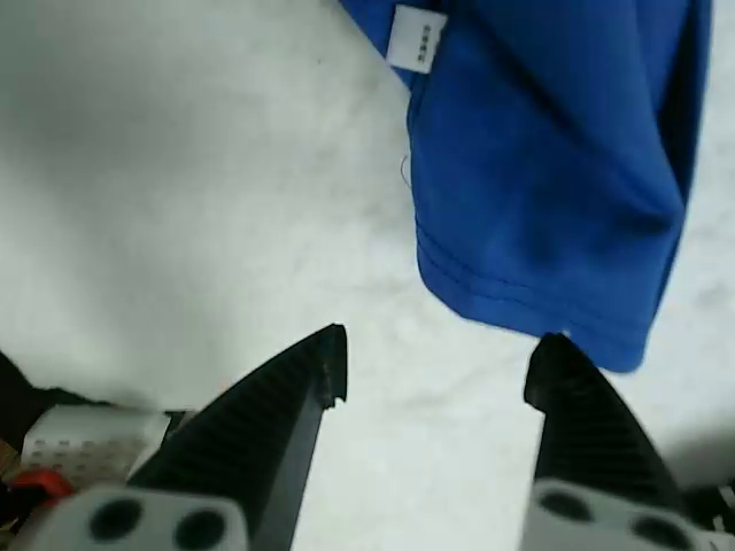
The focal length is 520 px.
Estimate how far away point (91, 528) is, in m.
0.069
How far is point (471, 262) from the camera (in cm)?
16.9
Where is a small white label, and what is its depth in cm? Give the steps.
Pixel: (417, 29)
Edges: (390, 34), (437, 44)
Size in the image = √((437 − 390)² + (44 − 34)²) = 48 px
Actual size ≈ 1.3 cm
Depth = focal length × actual size / size in the image = 520 × 1.3 / 48 = 14.1 cm
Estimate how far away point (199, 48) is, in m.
0.147
